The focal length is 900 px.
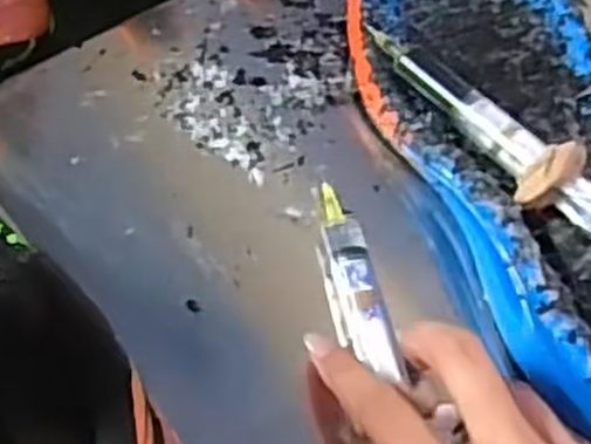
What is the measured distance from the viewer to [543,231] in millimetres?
366

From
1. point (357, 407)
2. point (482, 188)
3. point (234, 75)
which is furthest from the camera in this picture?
point (234, 75)

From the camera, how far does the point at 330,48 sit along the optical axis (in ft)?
1.423

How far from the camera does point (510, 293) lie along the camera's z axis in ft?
1.206

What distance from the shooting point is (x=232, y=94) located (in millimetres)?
417

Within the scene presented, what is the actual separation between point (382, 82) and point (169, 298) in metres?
0.130

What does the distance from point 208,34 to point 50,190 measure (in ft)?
0.366

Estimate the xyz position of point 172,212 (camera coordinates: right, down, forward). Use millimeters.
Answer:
(-53, -4, 387)

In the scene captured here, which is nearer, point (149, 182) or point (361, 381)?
point (361, 381)

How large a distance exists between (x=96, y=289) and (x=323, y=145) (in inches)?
4.74

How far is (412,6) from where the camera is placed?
423 mm

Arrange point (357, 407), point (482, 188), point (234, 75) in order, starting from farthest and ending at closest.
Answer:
point (234, 75) > point (482, 188) > point (357, 407)

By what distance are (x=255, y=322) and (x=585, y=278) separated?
126 millimetres

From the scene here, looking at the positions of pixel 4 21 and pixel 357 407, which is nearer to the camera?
pixel 357 407

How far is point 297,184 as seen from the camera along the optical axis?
0.399 meters

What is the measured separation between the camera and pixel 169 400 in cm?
38.3

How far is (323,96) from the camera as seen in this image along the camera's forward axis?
0.421 metres

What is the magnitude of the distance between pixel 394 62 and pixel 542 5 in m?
0.085

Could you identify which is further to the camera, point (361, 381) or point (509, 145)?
point (509, 145)

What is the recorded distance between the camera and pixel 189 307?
1.216ft

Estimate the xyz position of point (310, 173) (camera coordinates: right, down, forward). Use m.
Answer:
(0.006, -0.022, 0.402)

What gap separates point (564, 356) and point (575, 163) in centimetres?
7.0

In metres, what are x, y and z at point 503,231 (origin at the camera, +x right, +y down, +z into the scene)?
(0.077, 0.003, 0.358)
